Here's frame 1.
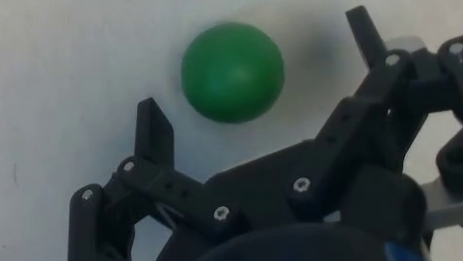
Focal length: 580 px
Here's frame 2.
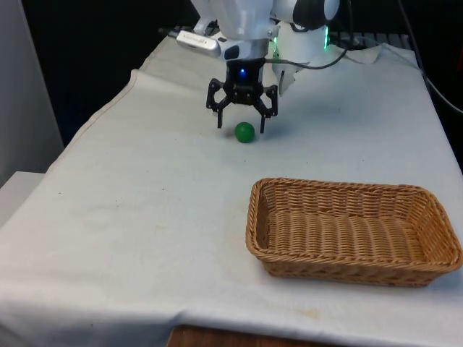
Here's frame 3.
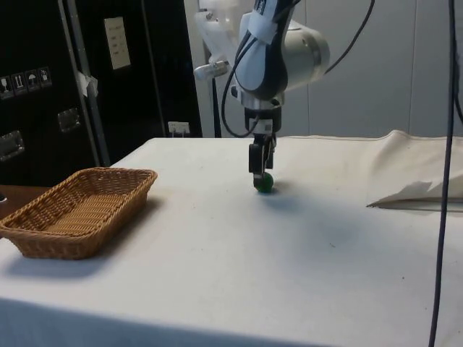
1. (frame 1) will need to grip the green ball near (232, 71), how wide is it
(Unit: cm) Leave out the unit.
4.3
